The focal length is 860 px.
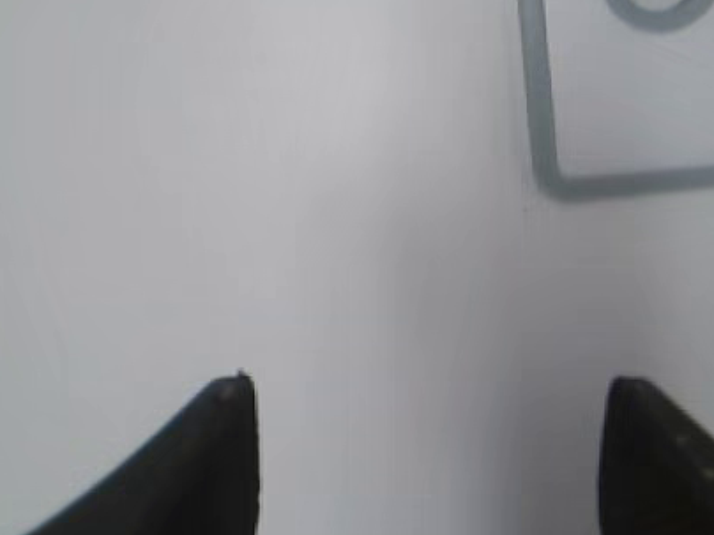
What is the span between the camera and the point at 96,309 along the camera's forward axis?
1.066ft

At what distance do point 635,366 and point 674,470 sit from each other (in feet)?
0.756

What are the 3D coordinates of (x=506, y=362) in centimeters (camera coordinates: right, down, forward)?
(5.5, 3.5, 31.6)

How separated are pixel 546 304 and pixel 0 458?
21.0 cm

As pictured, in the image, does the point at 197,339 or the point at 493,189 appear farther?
the point at 197,339

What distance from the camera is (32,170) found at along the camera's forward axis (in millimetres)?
316

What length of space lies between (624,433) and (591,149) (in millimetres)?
201

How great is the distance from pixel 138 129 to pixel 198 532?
237mm

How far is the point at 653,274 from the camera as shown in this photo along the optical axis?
0.305 m

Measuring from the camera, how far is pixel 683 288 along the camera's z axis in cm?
30.5

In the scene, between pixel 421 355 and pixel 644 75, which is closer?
pixel 644 75

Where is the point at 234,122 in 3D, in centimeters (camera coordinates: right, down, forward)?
(-4.3, -5.1, 30.7)

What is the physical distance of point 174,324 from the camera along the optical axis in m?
0.324

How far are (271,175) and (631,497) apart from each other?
0.728 feet

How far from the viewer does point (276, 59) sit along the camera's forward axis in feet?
0.987

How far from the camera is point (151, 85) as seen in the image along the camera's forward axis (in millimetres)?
306

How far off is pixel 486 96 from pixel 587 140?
38 millimetres

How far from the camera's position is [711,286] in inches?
11.97

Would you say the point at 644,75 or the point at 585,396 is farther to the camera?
the point at 585,396

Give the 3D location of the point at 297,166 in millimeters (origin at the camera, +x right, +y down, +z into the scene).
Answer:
(-21, -36, 308)

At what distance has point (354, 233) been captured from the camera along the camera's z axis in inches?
12.25
